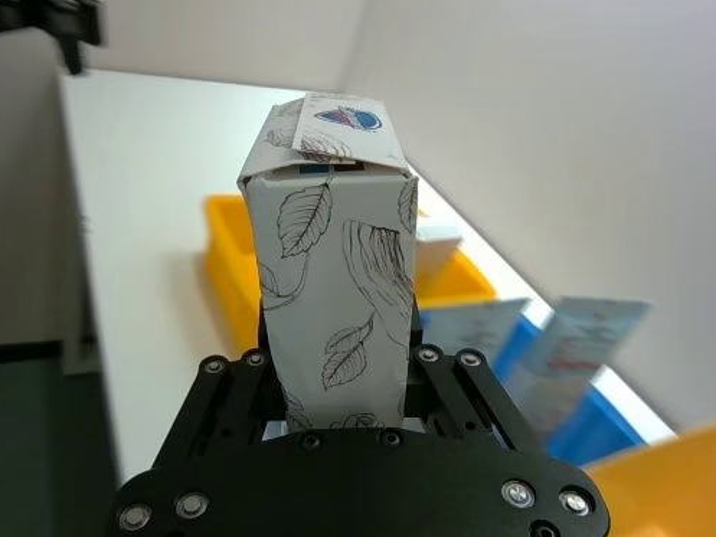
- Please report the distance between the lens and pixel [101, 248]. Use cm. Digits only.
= 54.0
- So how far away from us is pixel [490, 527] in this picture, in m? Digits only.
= 0.102
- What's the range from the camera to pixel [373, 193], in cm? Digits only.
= 11.4
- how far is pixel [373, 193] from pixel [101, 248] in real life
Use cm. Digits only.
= 49.7
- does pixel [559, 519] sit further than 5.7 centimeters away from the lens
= Yes.
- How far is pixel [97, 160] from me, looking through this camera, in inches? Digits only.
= 26.0
